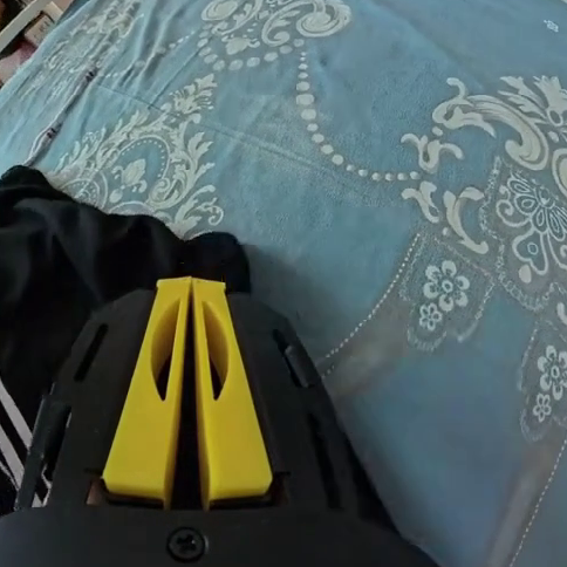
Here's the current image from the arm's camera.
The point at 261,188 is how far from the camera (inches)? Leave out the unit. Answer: 15.8
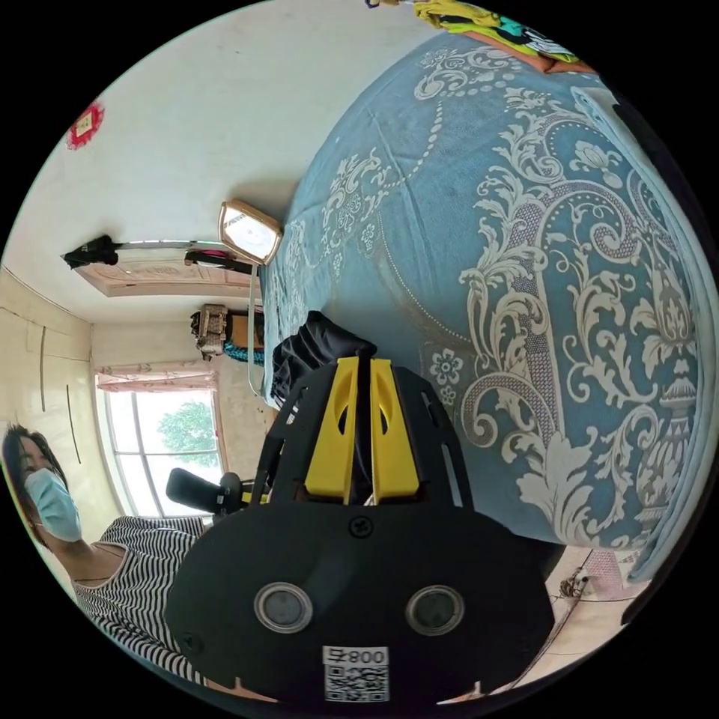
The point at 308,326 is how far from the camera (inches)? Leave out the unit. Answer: 24.5
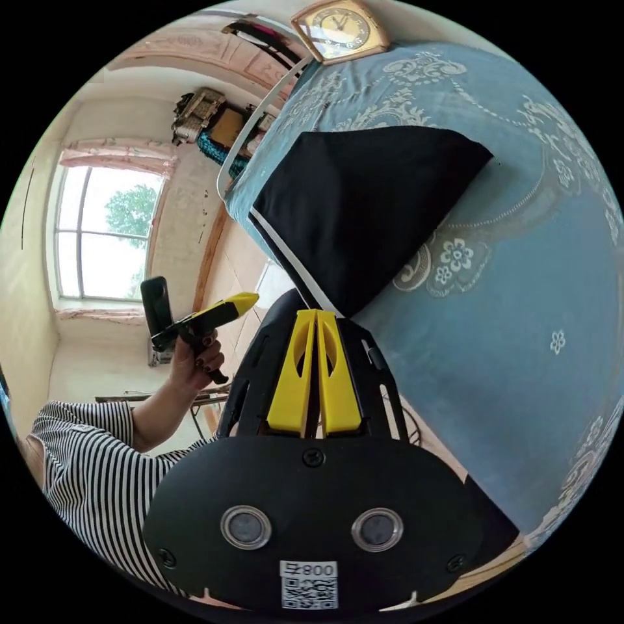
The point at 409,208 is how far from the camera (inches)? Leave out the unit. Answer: 9.9
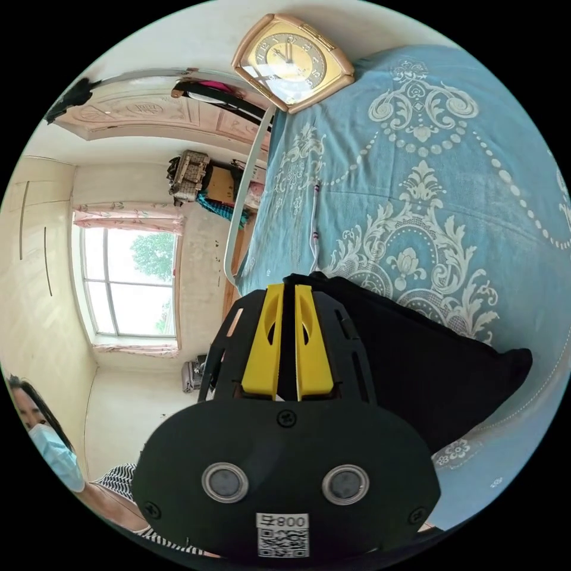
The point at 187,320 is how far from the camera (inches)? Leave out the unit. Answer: 156.4
